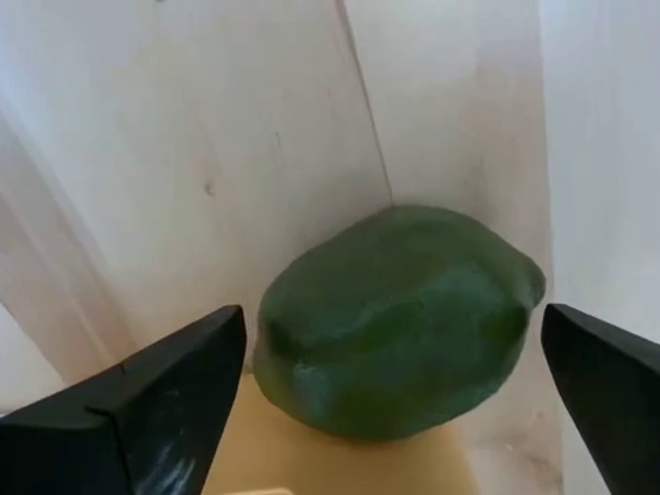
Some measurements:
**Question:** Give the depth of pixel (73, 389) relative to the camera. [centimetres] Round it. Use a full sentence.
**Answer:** The estimated depth of pixel (73, 389) from the camera is 7 cm.

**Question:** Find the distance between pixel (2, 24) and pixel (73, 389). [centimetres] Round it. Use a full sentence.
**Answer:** In the real scene, pixel (2, 24) and pixel (73, 389) are separated by 9 cm, point to point.

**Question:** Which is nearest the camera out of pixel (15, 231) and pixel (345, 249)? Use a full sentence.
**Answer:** Of the two, pixel (15, 231) and pixel (345, 249), the one nearest the camera is pixel (345, 249).

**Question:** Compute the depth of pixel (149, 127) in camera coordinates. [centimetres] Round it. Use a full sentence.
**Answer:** The camera sees pixel (149, 127) at a depth of 12 cm.

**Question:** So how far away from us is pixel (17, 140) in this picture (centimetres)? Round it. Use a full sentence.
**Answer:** Pixel (17, 140) sits 12 cm from the camera.

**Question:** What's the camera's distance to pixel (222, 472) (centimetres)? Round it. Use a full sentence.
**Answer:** Judging by eye, pixel (222, 472) is 11 cm from the camera.

